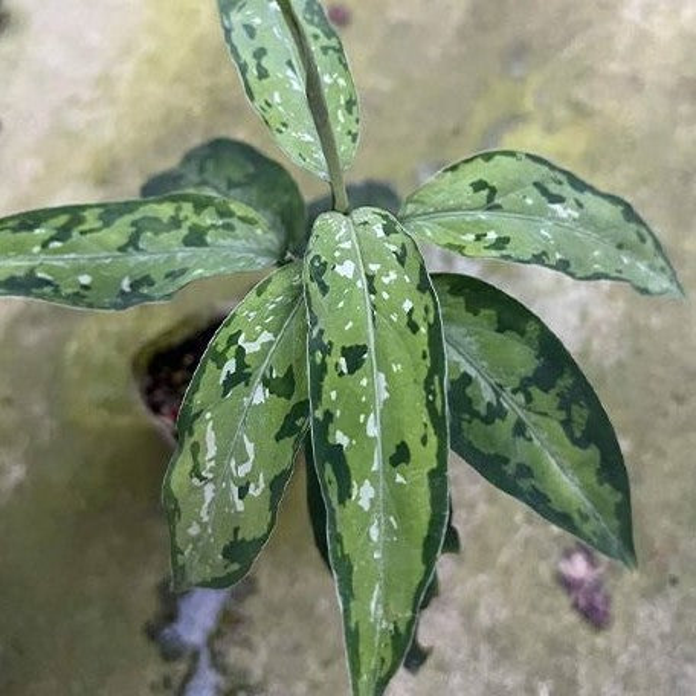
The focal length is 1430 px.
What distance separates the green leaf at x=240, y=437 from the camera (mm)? 398 millimeters
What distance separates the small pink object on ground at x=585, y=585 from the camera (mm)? 505 millimeters
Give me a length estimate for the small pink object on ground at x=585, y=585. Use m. 0.030 meters
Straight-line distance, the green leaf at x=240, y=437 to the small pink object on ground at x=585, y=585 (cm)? 16.7 centimeters
